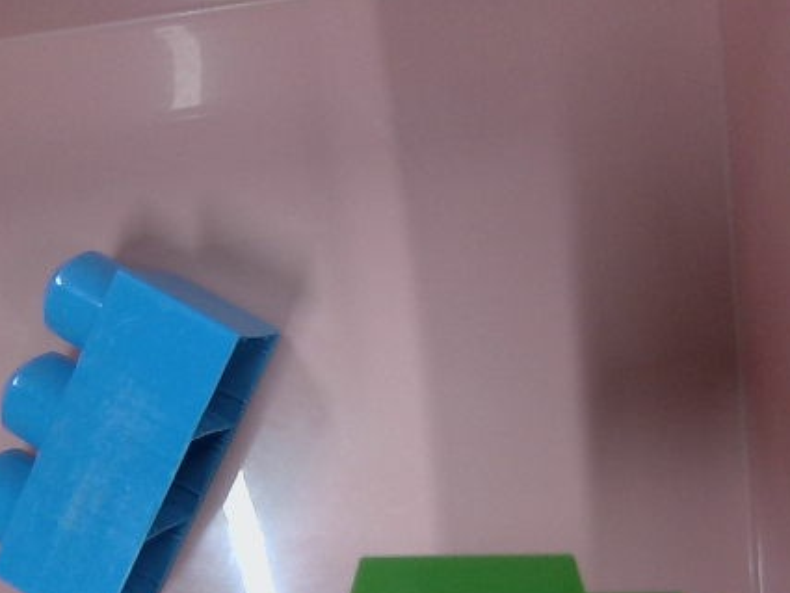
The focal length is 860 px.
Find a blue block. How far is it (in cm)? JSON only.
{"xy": [131, 422], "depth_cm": 23.3}
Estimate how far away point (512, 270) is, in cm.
25.0
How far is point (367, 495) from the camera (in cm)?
26.3
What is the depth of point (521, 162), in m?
0.247
